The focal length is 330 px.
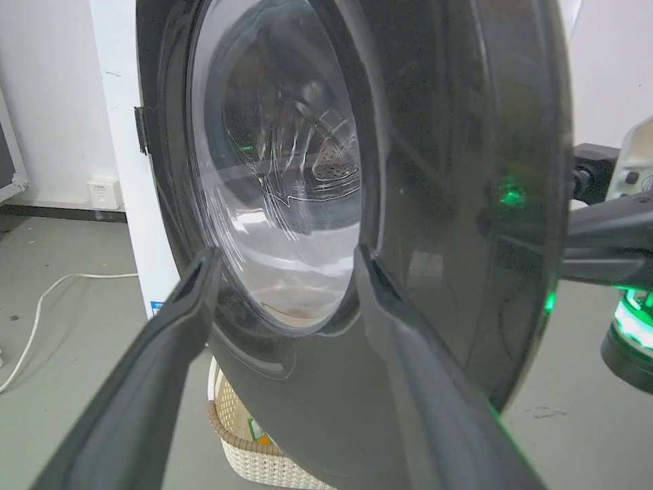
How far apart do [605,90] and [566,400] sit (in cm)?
85.3

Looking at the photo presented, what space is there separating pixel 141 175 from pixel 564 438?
2.852 ft

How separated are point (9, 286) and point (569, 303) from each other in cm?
155.3

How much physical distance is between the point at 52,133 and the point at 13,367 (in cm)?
74.6

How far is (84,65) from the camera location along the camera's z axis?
86.7 centimetres

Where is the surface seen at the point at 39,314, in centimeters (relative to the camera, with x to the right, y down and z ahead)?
(-69.9, 17.2, 73.5)

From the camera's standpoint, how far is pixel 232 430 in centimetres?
44.8

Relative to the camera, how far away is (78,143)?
984 millimetres

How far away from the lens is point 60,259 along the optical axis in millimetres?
926

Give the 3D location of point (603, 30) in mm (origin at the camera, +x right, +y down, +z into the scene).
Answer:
(728, -566, 881)

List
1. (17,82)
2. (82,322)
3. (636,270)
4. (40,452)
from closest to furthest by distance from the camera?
1. (636,270)
2. (40,452)
3. (82,322)
4. (17,82)

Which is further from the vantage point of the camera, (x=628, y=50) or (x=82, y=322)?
(x=628, y=50)

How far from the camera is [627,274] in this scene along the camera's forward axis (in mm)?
158

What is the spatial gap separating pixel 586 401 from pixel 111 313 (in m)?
1.07

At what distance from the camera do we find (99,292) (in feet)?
2.69

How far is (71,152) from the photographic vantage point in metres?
1.00

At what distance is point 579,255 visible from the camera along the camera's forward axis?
0.16 m

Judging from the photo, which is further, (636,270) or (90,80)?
(90,80)

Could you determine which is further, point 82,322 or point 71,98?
point 71,98

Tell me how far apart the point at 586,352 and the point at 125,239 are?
1333 mm

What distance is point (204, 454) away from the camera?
1.730 ft

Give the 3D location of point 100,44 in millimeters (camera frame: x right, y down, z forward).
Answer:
(-293, -261, 390)

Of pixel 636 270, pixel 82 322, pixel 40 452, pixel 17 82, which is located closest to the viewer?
pixel 636 270
